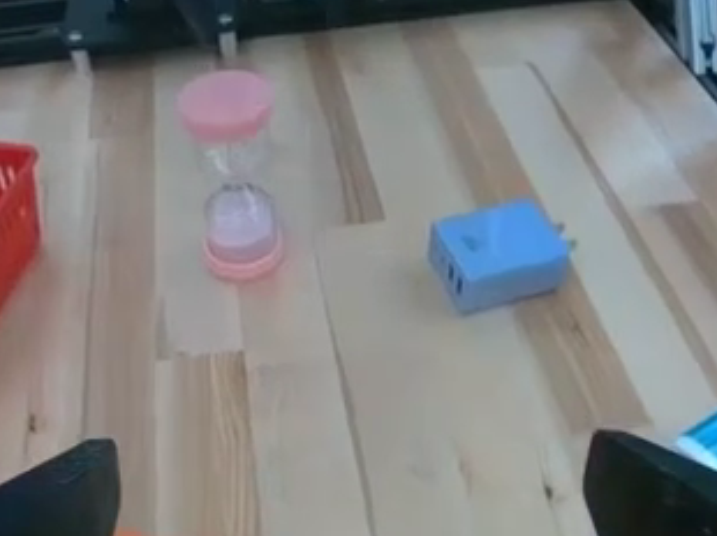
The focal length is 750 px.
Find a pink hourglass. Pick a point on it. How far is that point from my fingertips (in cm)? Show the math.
Where the fingertips would meet: pixel (363, 471), depth: about 11.0 cm
Pink hourglass: pixel (225, 102), depth: about 33.9 cm
Forward = object depth - fingertip depth = 33.9 - 11.0 = 22.9 cm
Right of the fingertips: about -4.1 cm
Down from the fingertips: about -12.7 cm
Straight-line distance = sqrt(forward^2 + right^2 + down^2) = sqrt(22.9^2 + (-4.1)^2 + (-12.7)^2) = 26.5 cm
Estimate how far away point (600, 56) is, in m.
0.523
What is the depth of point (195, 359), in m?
0.371
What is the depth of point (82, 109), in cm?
51.5
